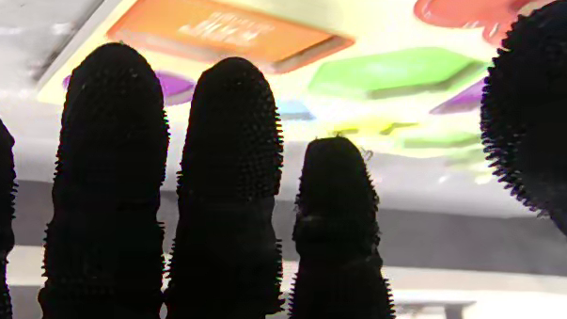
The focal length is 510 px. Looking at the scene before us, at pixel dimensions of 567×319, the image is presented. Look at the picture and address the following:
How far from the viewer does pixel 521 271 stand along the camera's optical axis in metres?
1.025

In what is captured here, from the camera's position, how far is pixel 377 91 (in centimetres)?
19.7

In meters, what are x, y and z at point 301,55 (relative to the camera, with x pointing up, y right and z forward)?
(0.031, 0.005, 0.156)

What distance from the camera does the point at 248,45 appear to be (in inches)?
5.79

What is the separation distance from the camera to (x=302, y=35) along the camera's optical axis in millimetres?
141

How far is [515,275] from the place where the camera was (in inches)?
39.81

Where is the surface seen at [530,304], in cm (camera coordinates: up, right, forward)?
(-26.2, 44.1, 103.6)

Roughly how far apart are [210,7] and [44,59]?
0.242 feet

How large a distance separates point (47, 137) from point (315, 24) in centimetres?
21.7

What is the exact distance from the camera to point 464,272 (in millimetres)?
919

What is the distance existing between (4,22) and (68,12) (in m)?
0.021

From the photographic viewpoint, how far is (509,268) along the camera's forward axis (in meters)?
1.000

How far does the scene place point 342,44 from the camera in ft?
0.484

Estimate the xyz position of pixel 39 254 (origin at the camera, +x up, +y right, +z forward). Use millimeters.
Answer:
(-95, -243, 483)

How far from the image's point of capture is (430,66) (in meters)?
0.168

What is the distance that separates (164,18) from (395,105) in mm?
118

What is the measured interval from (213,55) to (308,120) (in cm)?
9.3

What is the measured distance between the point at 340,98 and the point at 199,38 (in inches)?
3.11
